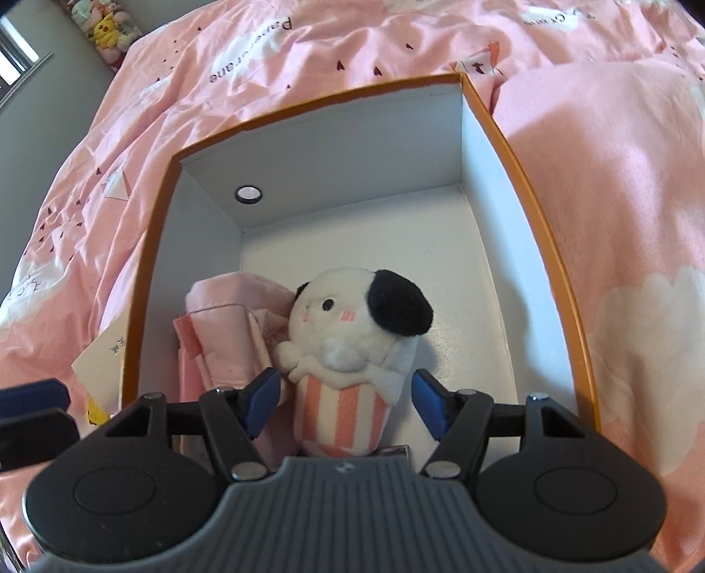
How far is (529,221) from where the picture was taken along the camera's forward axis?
0.128 m

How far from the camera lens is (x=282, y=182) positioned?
0.730 feet

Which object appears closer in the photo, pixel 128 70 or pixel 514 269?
pixel 514 269

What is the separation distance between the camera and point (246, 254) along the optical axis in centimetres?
26.4

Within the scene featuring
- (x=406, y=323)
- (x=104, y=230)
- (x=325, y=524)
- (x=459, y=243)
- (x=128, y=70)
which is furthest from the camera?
(x=128, y=70)

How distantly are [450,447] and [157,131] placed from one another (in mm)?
478

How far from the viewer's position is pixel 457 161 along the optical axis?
21.4 centimetres

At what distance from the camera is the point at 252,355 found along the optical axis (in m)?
0.155

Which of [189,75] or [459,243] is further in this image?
[189,75]

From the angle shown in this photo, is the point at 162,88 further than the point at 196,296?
Yes

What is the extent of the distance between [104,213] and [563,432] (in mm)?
477

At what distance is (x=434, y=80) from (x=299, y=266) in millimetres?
165

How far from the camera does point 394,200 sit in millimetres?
247

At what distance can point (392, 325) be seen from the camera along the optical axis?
145 millimetres

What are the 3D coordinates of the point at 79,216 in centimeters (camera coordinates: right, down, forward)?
(-39.6, -12.9, 35.1)

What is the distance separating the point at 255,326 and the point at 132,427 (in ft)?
0.305

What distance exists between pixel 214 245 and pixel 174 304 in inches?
2.59

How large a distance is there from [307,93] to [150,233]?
0.237m

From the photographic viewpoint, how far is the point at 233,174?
8.16 inches

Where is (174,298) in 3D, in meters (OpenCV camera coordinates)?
(-0.106, -0.003, 0.182)

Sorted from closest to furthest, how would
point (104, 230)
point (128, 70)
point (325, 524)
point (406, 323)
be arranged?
point (325, 524)
point (406, 323)
point (104, 230)
point (128, 70)

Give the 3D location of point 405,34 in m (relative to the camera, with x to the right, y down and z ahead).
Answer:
(0.069, -0.308, 0.273)

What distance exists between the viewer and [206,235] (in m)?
0.219
